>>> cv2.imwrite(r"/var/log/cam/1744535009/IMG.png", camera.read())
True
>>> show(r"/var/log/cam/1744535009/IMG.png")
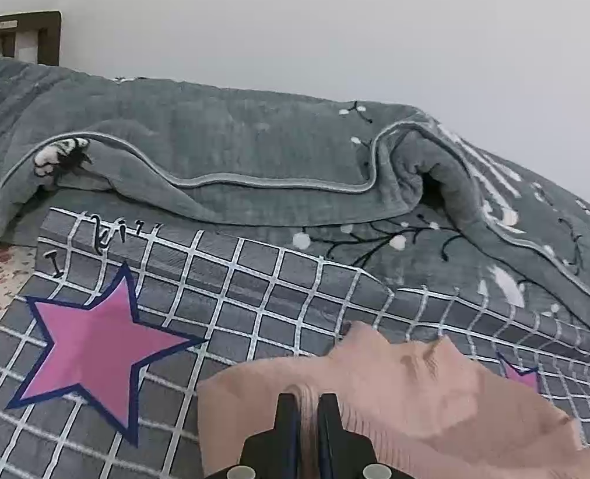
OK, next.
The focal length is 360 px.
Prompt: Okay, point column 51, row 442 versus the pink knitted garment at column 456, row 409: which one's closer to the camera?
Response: point column 51, row 442

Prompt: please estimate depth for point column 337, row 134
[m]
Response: 0.445

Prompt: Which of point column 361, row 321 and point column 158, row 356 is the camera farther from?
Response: point column 361, row 321

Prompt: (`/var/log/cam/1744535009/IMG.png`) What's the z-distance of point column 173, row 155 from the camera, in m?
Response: 0.388

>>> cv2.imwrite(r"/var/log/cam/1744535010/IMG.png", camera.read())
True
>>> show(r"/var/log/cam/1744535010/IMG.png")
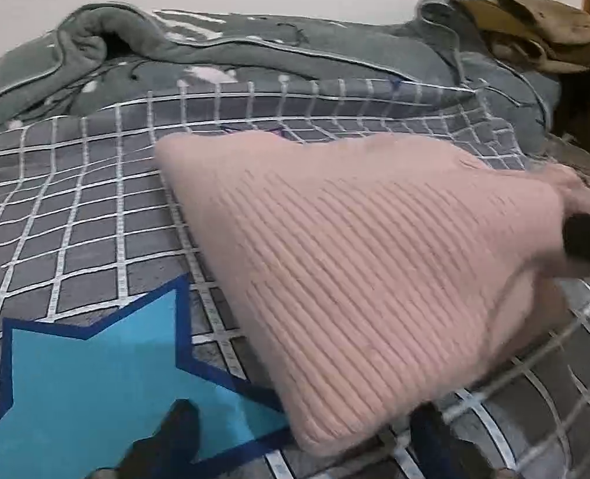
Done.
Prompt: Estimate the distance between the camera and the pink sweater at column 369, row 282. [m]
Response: 0.104

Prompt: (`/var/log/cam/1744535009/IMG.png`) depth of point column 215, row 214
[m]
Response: 0.373

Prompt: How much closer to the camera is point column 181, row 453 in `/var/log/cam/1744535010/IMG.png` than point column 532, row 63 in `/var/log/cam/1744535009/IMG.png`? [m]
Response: 0.498

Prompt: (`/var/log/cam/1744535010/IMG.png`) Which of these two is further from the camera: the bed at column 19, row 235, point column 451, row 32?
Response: point column 451, row 32

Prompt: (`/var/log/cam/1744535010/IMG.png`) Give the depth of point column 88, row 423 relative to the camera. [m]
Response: 0.107

